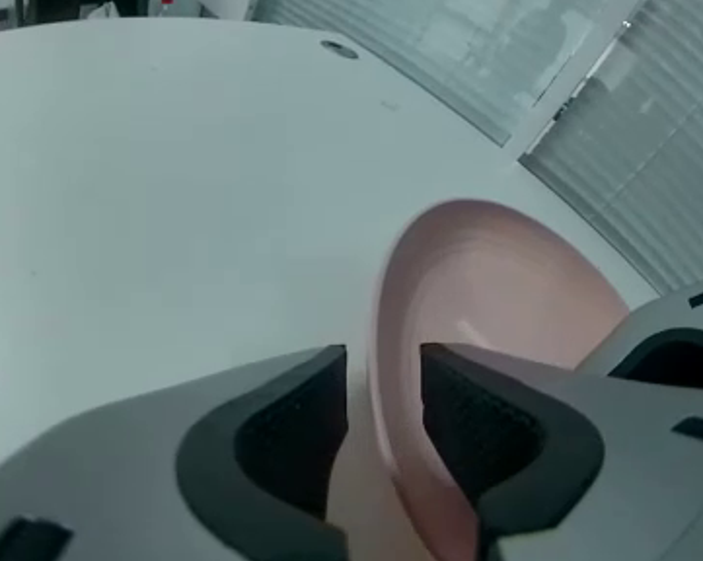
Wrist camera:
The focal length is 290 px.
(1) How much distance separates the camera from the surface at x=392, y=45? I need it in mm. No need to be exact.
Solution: 412 mm
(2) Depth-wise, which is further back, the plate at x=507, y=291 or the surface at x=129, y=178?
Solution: The plate at x=507, y=291
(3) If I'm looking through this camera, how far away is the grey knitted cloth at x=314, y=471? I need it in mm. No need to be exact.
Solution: I can't answer that: there isn't a grey knitted cloth in the photo.
